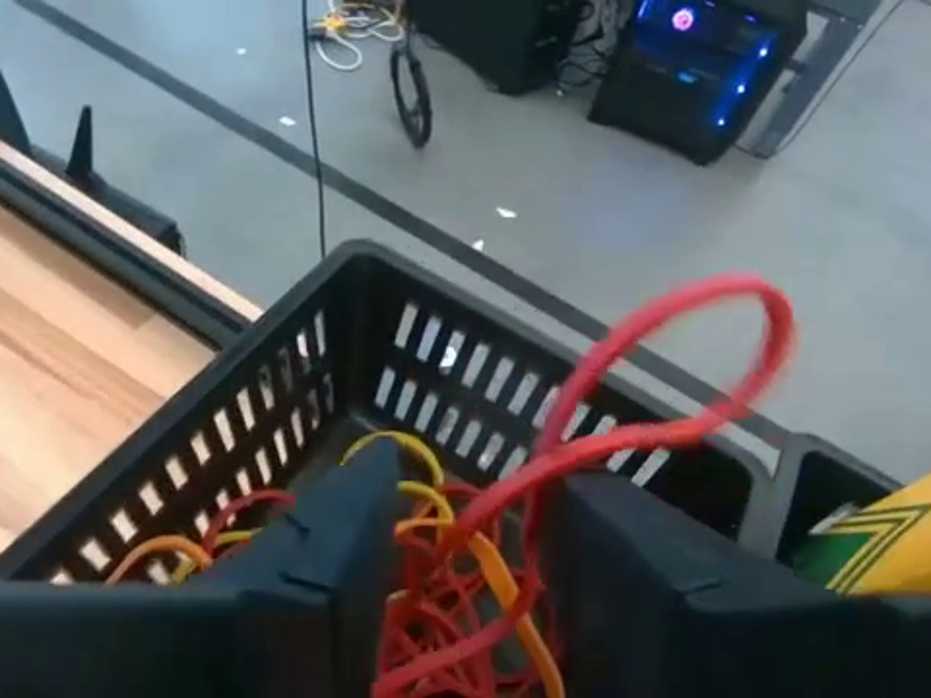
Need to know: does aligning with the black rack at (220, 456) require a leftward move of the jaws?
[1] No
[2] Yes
[2] Yes
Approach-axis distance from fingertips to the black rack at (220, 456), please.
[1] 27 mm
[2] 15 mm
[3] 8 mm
[1] 27 mm
